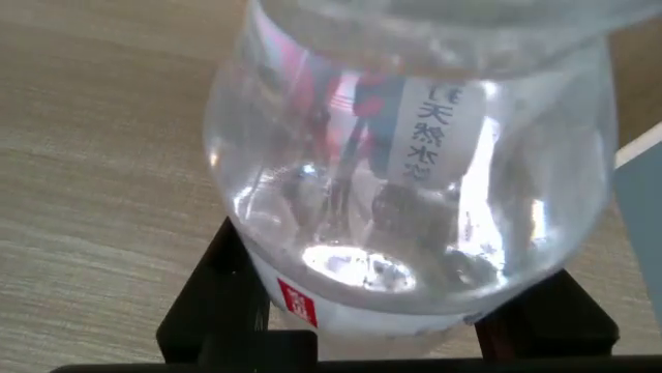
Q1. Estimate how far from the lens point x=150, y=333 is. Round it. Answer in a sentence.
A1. From the lens, point x=150, y=333 is about 17 cm away.

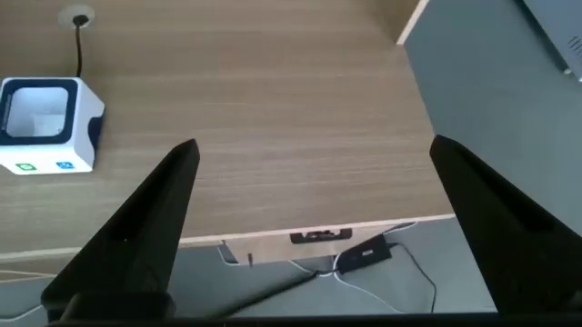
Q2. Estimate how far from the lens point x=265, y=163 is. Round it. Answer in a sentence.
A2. From the lens, point x=265, y=163 is about 41 cm away.

